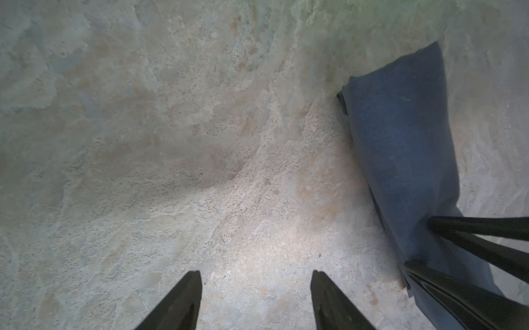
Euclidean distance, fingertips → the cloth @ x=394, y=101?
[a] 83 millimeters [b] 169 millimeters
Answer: [b] 169 millimeters
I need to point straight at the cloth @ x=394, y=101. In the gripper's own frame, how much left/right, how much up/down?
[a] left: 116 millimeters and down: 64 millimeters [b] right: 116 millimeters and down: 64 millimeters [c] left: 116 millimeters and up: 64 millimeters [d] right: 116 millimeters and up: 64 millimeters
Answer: [d] right: 116 millimeters and up: 64 millimeters
